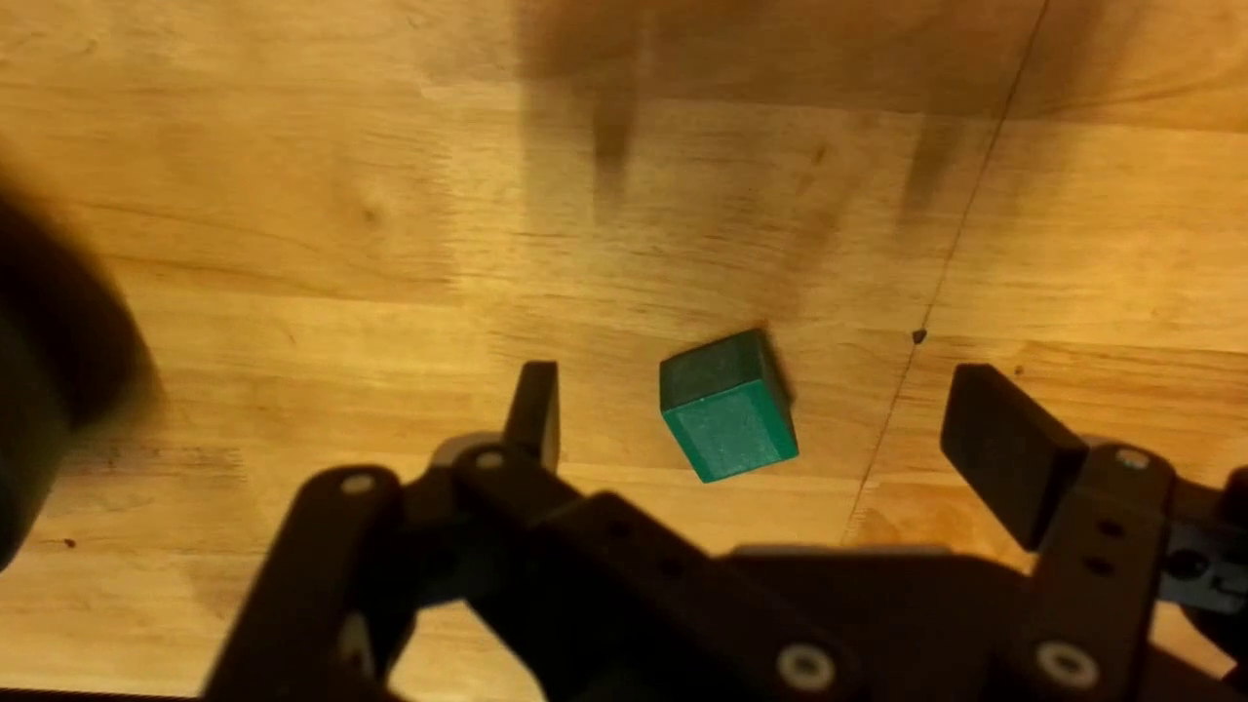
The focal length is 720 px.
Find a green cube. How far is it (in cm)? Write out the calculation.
Pixel: (725, 401)
Edges: (706, 345), (747, 470)
Span in the image = √((747 − 706)² + (470 − 345)²) = 132 px
Actual span ≈ 4.7 cm
Depth = focal length × actual span / span in the image = 720 × 4.7 / 132 = 25.6 cm
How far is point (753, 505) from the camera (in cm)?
30.4
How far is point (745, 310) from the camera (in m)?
0.248
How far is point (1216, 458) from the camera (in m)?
0.281
